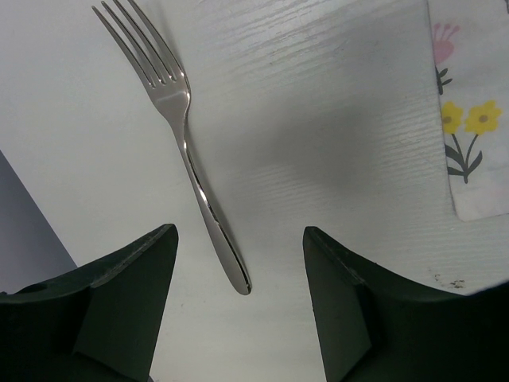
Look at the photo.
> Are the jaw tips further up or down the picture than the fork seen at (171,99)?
down
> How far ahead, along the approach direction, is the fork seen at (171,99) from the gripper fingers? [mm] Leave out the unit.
69
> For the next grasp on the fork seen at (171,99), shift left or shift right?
left
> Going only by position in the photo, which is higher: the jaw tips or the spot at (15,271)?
the jaw tips
